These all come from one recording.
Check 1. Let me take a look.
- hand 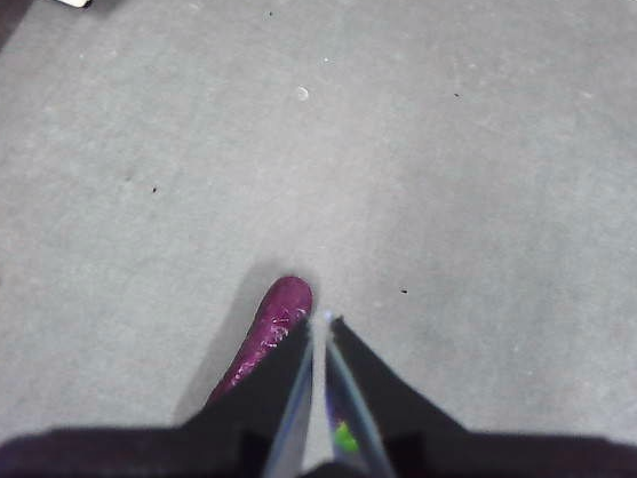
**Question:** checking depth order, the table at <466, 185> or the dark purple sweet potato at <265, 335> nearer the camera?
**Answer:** dark purple sweet potato

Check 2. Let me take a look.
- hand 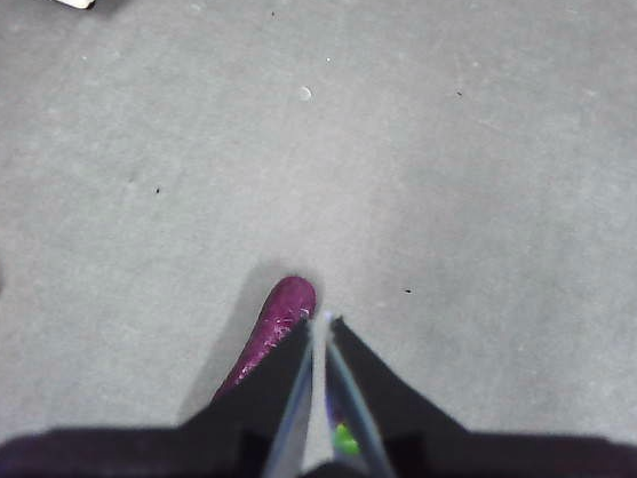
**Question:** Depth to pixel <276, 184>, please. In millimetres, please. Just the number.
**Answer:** 498

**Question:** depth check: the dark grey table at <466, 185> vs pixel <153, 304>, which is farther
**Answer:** dark grey table at <466, 185>

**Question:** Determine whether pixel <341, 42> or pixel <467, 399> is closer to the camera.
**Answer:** pixel <467, 399>

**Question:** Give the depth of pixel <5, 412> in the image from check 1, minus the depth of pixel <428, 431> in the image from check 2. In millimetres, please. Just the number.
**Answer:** 309

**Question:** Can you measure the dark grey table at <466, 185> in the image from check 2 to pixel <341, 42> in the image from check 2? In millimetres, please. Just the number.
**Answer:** 210

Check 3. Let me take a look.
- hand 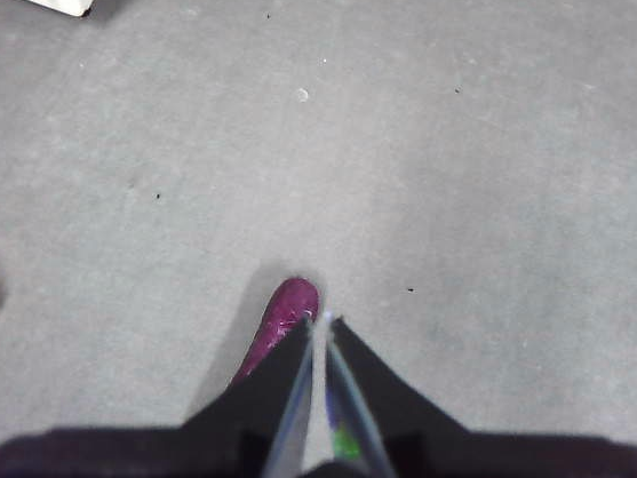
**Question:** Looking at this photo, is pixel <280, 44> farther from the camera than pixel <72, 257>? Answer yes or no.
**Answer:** Yes.

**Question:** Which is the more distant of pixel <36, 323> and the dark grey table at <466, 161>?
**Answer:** dark grey table at <466, 161>

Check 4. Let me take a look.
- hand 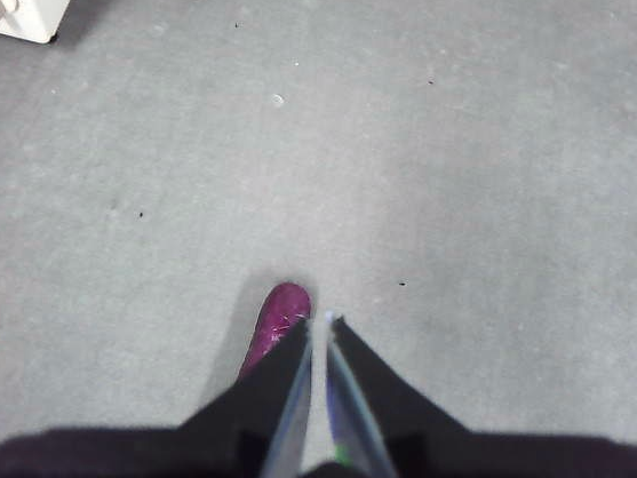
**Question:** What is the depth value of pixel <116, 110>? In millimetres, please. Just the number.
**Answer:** 500

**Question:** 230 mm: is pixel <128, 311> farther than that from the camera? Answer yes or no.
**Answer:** Yes.

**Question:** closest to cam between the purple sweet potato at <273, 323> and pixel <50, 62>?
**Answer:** purple sweet potato at <273, 323>

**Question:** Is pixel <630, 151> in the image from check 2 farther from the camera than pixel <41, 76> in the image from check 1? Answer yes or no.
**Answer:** Yes.

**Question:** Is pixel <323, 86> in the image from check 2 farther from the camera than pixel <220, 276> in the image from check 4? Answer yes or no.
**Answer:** Yes.

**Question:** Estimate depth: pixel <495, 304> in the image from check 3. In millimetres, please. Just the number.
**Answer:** 510

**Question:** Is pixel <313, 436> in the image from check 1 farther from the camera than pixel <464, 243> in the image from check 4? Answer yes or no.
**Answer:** No.

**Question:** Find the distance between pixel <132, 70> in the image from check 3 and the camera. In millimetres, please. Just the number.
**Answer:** 503

